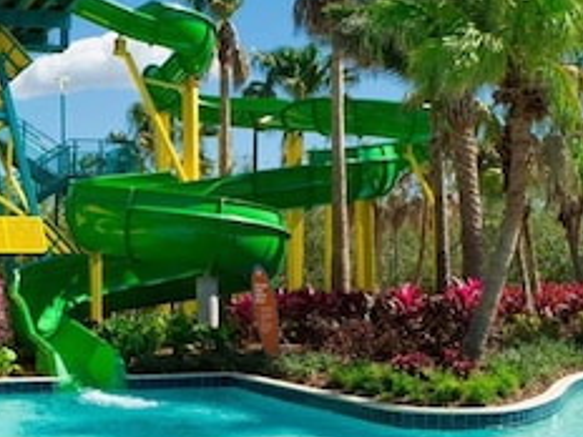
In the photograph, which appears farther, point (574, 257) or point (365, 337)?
point (574, 257)

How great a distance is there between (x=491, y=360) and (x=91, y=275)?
23.7 feet

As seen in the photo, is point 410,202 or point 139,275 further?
point 410,202

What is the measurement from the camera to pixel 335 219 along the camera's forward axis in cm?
2324

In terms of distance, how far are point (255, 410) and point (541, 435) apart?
404 centimetres

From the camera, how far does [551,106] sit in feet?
57.1

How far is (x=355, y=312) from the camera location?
20856 mm

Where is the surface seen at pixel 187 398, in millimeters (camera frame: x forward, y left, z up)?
(17813, 1555, -2670)

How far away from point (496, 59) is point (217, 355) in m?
6.42

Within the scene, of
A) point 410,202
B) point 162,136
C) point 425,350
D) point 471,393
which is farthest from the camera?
point 410,202

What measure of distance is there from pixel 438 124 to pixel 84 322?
25.5 ft

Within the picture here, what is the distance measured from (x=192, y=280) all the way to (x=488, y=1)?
817 centimetres

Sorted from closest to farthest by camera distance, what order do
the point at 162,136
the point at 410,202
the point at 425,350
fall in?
the point at 425,350
the point at 162,136
the point at 410,202

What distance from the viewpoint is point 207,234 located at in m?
19.9

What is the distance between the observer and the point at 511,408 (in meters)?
15.0

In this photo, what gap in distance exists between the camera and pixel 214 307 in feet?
66.3

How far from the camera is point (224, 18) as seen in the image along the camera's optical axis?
2955cm

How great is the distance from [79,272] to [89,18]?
21.6ft

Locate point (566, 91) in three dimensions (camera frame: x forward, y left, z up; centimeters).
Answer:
(1708, -376, 176)

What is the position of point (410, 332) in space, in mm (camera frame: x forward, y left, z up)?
(19562, -1874, -1820)

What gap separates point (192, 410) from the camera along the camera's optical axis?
54.0ft

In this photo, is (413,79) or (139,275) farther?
(139,275)

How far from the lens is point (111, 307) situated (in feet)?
73.6
